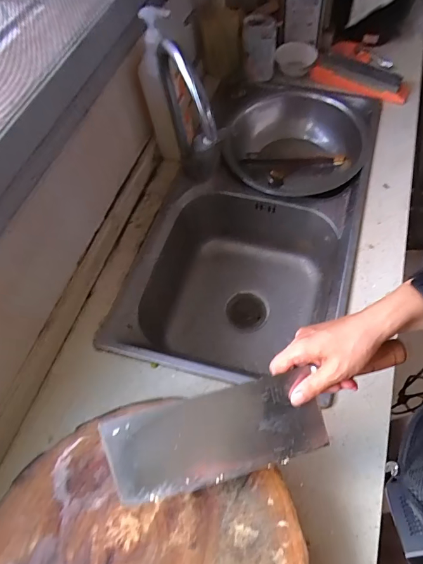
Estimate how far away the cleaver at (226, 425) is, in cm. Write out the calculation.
Edges: (108, 465), (320, 409)
Actual span ≈ 24.4 cm
Apparent span = √((320 − 108)² + (465 − 409)²) = 219 px
Focal length ≈ 360 px
Depth = focal length × actual span ÷ apparent span = 360 × 24.4 ÷ 219 = 40.1 cm
